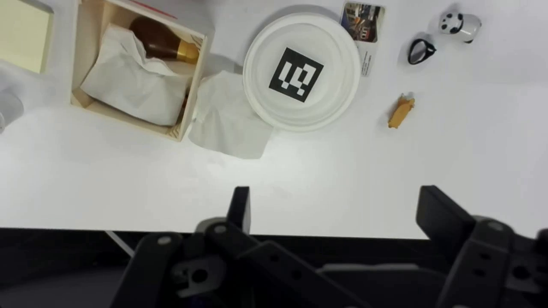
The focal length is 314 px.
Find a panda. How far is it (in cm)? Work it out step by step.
Location: (467, 28)
Edges: (440, 17), (477, 32)
Span in the image = √((477 − 440)² + (32 − 17)²) = 40 px
True span ≈ 5.2 cm
Depth = focal length × true span ÷ span in the image = 314 × 5.2 ÷ 40 = 40.8 cm
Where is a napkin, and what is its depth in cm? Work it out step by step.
Location: (231, 119)
Edges: (224, 153), (242, 82)
Span in the image = √((242 − 224)² + (153 − 82)²) = 73 px
True span ≈ 10.3 cm
Depth = focal length × true span ÷ span in the image = 314 × 10.3 ÷ 73 = 44.3 cm
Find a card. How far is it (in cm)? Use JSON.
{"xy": [363, 25], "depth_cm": 39.4}
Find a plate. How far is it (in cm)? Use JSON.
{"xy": [336, 85], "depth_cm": 42.6}
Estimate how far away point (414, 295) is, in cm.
8.5
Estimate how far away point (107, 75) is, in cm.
37.5
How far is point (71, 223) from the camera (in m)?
0.514
